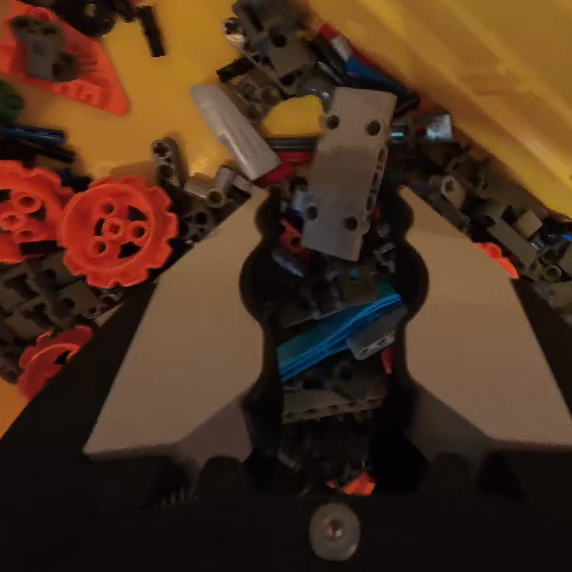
From the lens, the point at (432, 55) is about 10.3 centimeters away.
Comparing how far the point at (512, 227) and the point at (361, 43) are from the camera, the nearer is the point at (361, 43).
For the point at (461, 497) versus the point at (274, 114), closer to the camera is the point at (461, 497).
The point at (274, 114) and the point at (461, 497) sit about 13.9 centimeters from each other.
The distance between the lens and the point at (506, 350) is 7.5 centimeters.
A straight line from the point at (506, 350) to the point at (472, 307) would be 1.2 centimeters long.
